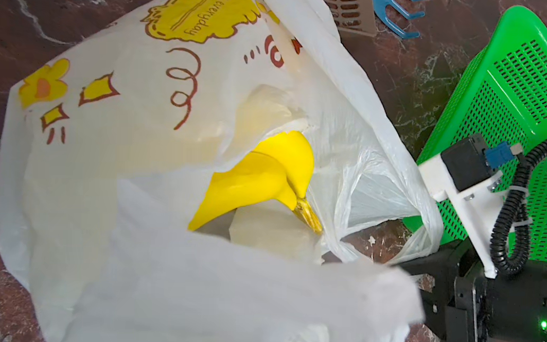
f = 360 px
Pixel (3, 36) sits 34.6 cm from the camera.
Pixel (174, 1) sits 23.0 cm from the camera.
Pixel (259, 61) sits 22.3 cm from the camera.
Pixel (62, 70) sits 20.6 cm from the camera.
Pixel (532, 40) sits 47.0 cm from the camera.
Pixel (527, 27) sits 45.7 cm from the camera.
